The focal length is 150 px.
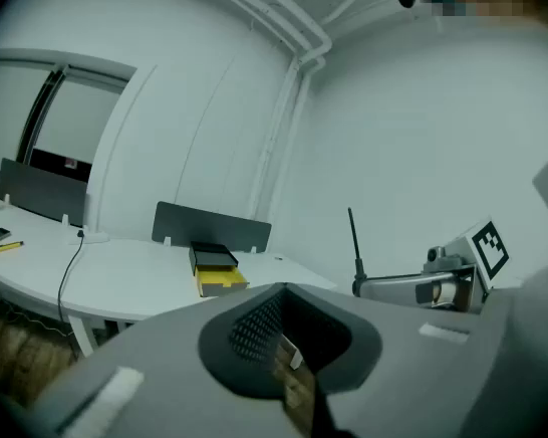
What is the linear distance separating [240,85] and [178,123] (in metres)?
0.600

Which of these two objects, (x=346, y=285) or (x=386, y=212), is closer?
(x=386, y=212)

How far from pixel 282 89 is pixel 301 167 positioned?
0.781m

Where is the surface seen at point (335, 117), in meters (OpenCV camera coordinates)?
(0.588, -0.981, 1.205)

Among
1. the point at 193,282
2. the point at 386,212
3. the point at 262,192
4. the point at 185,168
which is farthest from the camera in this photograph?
the point at 262,192

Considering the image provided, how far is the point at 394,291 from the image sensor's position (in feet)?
0.373

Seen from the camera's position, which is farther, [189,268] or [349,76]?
[349,76]

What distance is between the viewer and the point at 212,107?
0.900 meters

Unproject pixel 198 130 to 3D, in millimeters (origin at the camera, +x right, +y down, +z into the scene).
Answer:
(-529, -601, 887)

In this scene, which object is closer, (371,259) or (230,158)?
(371,259)

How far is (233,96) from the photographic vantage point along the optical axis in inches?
37.84

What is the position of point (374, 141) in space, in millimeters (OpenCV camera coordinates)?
(749, -575, 906)

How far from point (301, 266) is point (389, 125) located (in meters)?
1.293

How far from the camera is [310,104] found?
1.432 meters

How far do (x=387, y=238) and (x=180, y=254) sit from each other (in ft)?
3.964

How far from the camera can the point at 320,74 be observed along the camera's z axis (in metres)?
1.475

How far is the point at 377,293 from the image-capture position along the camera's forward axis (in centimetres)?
12.3

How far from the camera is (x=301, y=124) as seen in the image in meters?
1.384

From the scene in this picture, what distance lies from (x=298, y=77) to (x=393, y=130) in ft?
3.993

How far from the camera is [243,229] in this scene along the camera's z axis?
108.7cm

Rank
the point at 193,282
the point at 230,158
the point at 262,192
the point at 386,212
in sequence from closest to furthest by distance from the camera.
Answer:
the point at 193,282 → the point at 386,212 → the point at 230,158 → the point at 262,192

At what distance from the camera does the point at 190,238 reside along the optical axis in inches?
34.97

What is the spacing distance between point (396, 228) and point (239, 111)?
1.387 m
